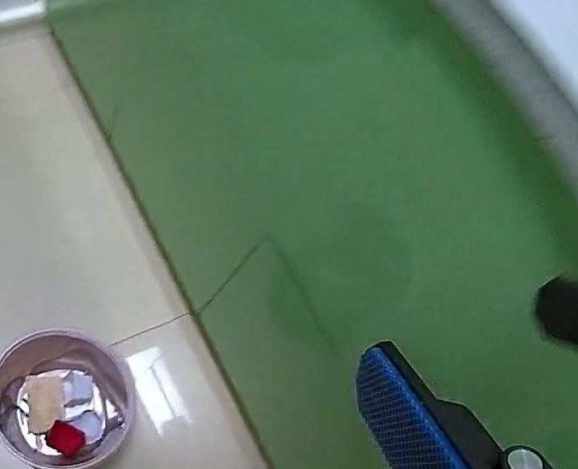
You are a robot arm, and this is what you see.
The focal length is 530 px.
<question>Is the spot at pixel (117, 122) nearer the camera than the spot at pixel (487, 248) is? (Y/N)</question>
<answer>N</answer>
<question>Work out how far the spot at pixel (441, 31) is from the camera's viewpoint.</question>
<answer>~0.328 m</answer>
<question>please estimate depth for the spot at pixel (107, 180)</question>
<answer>~1.028 m</answer>
